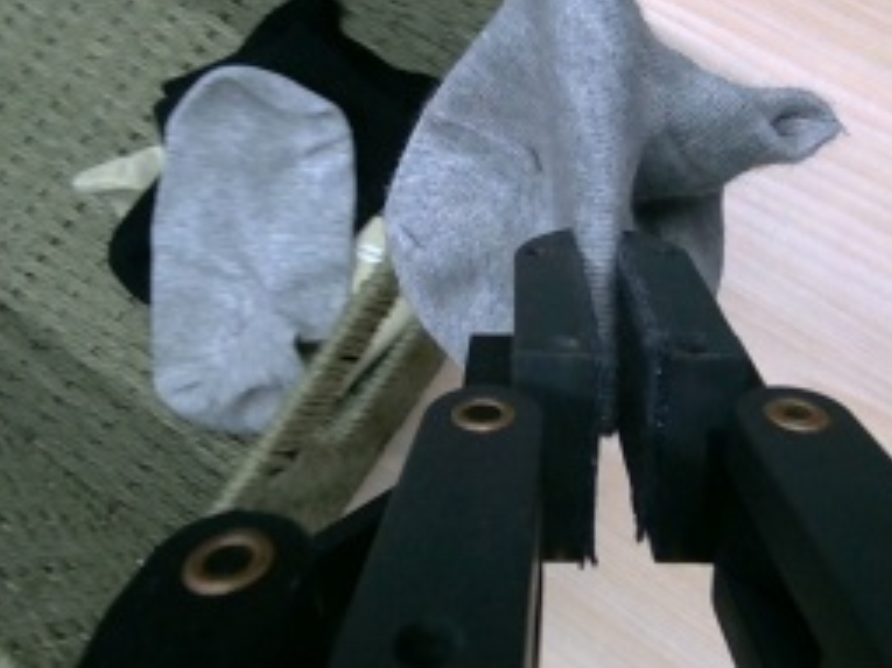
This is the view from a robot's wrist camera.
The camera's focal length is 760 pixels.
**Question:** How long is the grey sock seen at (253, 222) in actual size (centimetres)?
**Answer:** 14.5 centimeters

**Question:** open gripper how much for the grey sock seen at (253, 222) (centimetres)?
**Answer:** 7.5 centimeters

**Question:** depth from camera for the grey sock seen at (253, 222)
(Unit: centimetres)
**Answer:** 30.6 centimeters

